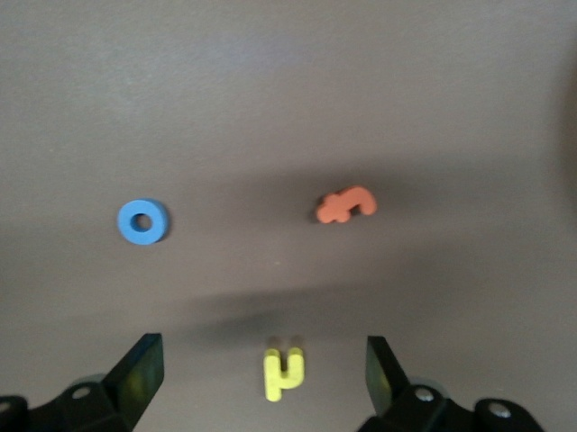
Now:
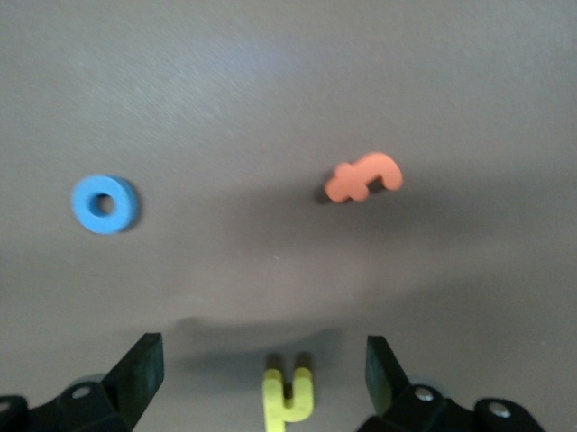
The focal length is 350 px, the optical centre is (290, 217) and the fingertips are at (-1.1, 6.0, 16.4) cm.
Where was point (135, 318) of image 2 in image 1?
[161, 308]
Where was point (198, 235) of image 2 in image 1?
[216, 245]
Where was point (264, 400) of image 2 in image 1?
[265, 372]
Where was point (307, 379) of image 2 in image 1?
[299, 355]
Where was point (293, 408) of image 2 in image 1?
[287, 378]
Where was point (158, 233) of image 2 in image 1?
[184, 243]
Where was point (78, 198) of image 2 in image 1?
[122, 217]
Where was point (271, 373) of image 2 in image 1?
[271, 351]
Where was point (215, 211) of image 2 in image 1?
[230, 227]
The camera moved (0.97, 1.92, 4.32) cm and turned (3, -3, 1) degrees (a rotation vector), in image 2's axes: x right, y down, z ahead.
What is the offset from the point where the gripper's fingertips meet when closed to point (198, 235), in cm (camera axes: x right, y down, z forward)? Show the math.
In image 1: (216, 245)
Lens distortion: small
Without the rotation = (216, 245) rotated by (-3, 3, -1) degrees = (235, 264)
Disparity in x = 235 - 198 = 37 px
Pixels from centre = 235 - 290 = -55 px
Depth = (focal length * move right - pixels from centre * move ahead) / disparity = (350 * 0.97 - (-55) * 4.32) / 37 = (339.5 - (-237.6)) / 37 = 577.1 / 37 = 15.6 cm
Right of the camera = (x - centre x) * depth / focal length = (198 - 290) * 15.6 / 350 = -4.1 cm
Down from the camera = (y - centre y) * depth / focal length = (235 - 217) * 15.6 / 350 = 0.8 cm
From the fingertips = (right, down, depth) - fingertips = (-4.1, 0.8, 15.6) - (-1.1, 6.0, 16.4) = (-3.0, -5.2, -0.8) cm
Between the fingers? no
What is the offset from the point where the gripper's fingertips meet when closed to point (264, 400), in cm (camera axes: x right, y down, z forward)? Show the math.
In image 1: (265, 372)
Lens distortion: small
Without the rotation = (265, 372) rotated by (-3, 3, -1) degrees = (286, 394)
Disparity in x = 286 - 264 = 22 px
Pixels from centre = 286 - 290 = -4 px
Depth = (focal length * move right - pixels from centre * move ahead) / disparity = (350 * 0.97 - (-4) * 4.32) / 22 = (339.5 - (-17.28)) / 22 = 356.78 / 22 = 16.2 cm
Right of the camera ~ -1.3 cm
Down from the camera ~ 8.6 cm
From the fingertips = (right, down, depth) - fingertips = (-1.3, 8.6, 16.2) - (-1.1, 6.0, 16.4) = (-0.2, 2.6, -0.2) cm
Between the fingers? no
